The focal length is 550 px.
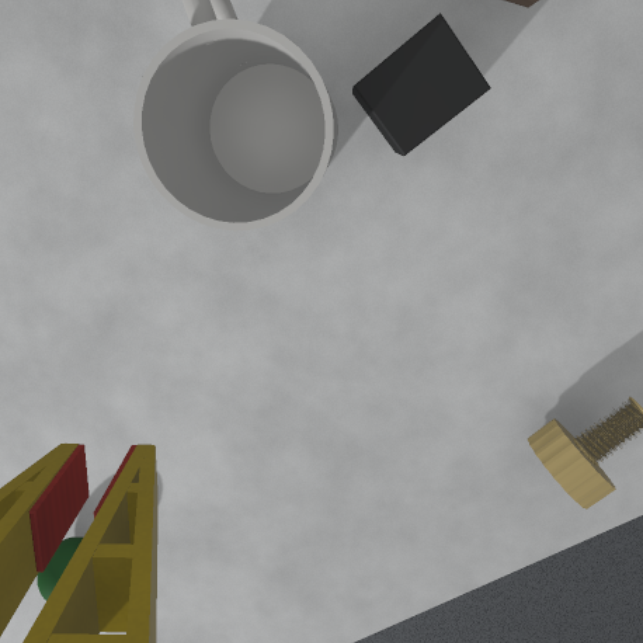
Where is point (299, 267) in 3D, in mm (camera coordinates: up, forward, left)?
(32, 318, 13)

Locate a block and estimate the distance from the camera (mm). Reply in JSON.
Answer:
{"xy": [420, 86], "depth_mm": 237}

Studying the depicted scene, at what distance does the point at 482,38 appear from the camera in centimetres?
27.4

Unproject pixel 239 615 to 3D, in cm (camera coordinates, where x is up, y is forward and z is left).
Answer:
(-21.4, 40.7, 6.0)

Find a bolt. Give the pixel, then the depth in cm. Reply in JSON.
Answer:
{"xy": [586, 451], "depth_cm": 31.7}

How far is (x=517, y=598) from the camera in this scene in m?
1.251

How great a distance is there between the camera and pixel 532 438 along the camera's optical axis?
329 mm

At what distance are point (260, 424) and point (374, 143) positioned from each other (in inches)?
7.33

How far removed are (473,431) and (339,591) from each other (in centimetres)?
15.5

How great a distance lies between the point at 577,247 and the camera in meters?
0.308

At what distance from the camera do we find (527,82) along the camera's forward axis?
28.0cm

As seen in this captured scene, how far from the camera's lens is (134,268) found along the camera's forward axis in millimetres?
323

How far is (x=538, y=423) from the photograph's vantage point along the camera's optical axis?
1.131ft

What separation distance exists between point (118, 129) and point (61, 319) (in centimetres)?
12.2

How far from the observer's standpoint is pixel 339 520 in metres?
0.376
